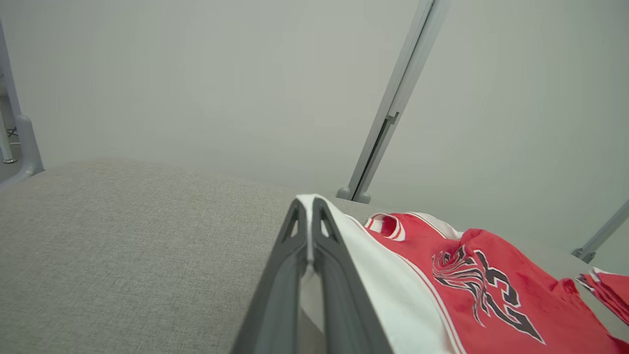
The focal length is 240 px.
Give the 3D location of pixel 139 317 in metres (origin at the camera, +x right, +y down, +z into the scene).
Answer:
(-0.133, 0.099, 0.180)

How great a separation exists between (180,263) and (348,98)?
575 mm

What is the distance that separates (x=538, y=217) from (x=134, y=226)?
119.3 centimetres

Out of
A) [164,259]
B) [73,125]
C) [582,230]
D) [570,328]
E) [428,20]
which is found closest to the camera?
[164,259]

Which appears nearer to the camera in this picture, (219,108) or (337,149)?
(219,108)

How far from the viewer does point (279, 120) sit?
678 mm

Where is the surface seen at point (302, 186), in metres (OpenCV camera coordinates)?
(-0.037, -0.008, 0.783)

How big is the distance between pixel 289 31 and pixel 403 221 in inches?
20.08

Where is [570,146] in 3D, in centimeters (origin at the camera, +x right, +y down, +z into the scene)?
(81.4, -13.5, 73.2)

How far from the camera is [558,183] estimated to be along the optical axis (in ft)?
2.617

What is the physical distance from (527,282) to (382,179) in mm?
501

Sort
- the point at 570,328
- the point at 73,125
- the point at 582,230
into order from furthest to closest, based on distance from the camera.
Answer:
the point at 582,230
the point at 73,125
the point at 570,328

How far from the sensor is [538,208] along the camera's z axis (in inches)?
33.45

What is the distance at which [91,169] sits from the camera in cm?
34.3

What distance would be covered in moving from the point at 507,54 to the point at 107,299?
0.902 metres

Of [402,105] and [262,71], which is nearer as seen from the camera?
[262,71]

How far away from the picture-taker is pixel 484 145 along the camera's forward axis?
2.392 feet

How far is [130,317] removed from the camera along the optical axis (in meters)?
0.178

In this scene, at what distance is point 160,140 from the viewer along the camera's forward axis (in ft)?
2.280

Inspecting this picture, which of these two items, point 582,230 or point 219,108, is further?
point 582,230

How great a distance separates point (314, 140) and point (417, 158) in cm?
32.5

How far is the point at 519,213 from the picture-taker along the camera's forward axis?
2.813 ft

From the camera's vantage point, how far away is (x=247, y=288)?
22.4 centimetres
